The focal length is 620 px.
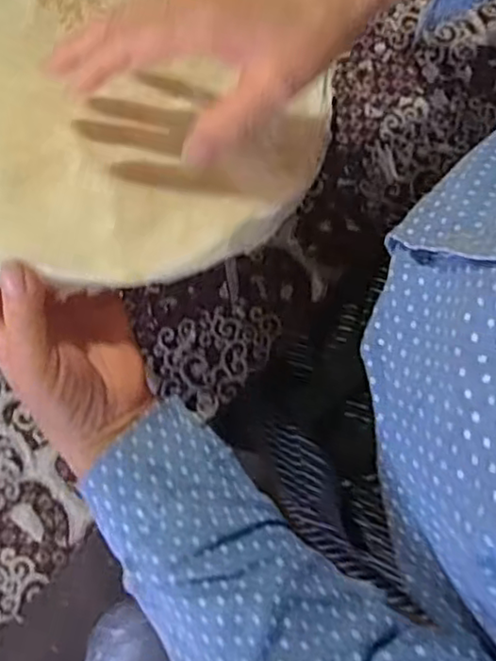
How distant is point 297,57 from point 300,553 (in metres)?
0.243

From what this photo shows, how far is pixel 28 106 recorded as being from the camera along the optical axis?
1.114 ft

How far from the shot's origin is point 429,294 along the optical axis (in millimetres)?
295

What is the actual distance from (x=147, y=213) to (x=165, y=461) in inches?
5.04

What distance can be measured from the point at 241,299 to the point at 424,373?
0.561ft

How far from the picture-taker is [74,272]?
303 mm

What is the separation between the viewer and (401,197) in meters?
0.440

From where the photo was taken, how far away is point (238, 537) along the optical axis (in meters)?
0.348

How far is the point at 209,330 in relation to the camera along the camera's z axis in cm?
42.4

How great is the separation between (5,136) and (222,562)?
0.247 m

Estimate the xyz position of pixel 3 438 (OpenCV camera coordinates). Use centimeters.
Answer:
(-15.6, 6.4, 39.9)

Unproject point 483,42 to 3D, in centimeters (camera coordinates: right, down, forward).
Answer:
(16.5, -20.7, 44.7)

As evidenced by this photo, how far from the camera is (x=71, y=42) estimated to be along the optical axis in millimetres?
296

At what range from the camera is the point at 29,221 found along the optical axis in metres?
0.307

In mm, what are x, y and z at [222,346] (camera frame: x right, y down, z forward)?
(-21, 5, 426)

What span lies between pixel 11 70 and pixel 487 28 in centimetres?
33.4

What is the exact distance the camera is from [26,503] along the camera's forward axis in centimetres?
40.7
